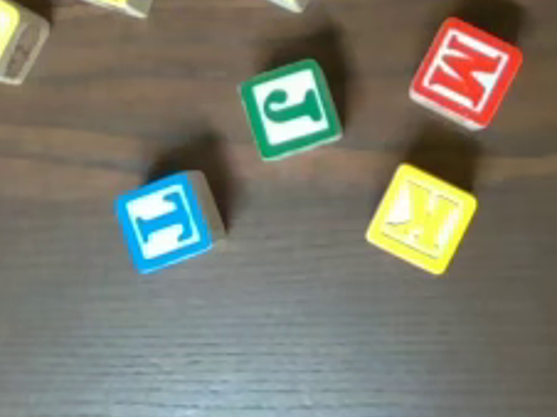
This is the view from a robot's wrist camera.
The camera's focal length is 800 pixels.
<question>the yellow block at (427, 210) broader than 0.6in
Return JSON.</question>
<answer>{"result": true}</answer>
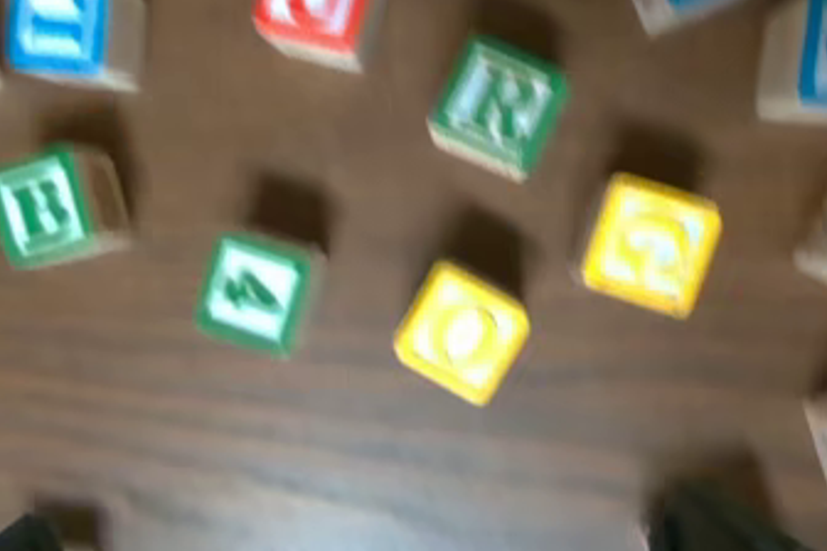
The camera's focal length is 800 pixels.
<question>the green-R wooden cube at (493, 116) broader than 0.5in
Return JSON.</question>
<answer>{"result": true}</answer>
